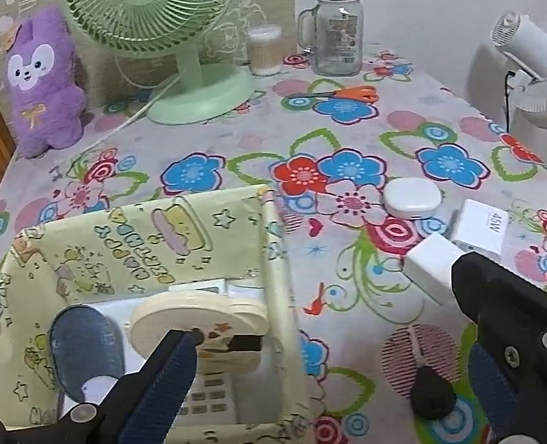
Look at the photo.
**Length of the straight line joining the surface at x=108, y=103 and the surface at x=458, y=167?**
56.8 centimetres

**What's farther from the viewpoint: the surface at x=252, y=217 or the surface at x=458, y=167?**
The surface at x=458, y=167

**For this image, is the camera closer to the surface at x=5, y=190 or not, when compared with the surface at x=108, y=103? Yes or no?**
Yes

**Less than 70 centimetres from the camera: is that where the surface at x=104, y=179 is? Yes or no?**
Yes

